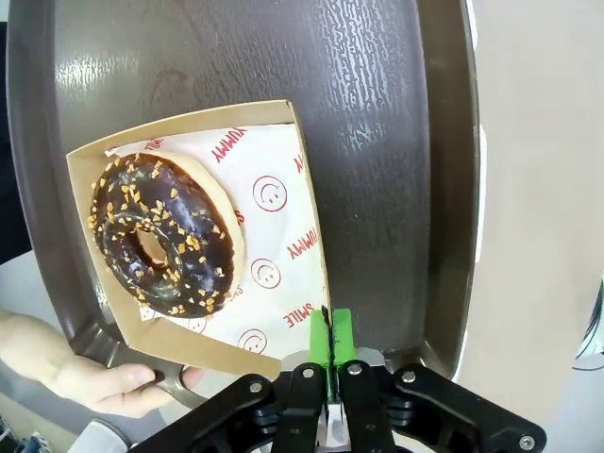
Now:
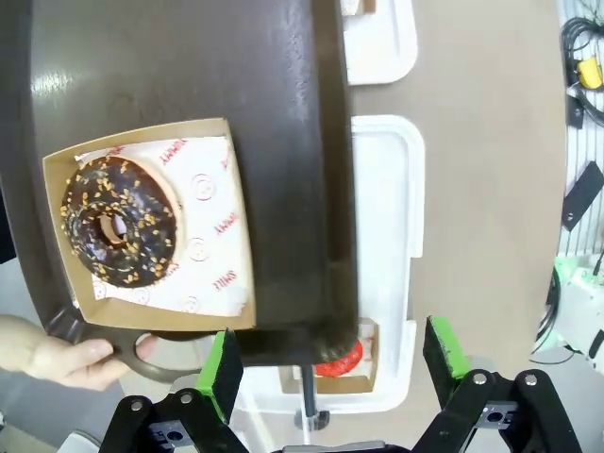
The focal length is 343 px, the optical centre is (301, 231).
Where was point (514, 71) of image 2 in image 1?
[575, 63]
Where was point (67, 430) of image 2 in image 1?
[89, 418]
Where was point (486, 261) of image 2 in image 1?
[542, 266]
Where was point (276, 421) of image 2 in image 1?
hidden
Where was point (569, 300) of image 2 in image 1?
out of view
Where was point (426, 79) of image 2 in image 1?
[487, 67]
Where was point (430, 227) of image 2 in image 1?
[489, 229]
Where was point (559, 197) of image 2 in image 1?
out of view
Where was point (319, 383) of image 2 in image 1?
hidden
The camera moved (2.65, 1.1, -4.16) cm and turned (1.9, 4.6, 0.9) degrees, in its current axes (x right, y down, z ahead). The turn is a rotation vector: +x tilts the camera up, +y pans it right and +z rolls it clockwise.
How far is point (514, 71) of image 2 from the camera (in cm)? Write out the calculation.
In image 1: (575, 63)
Lens distortion: too large to triangulate
Estimated depth ≈ 36.8 cm
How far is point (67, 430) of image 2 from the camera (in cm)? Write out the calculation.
In image 1: (89, 418)
Lens distortion: too large to triangulate
Estimated depth ≈ 210.9 cm
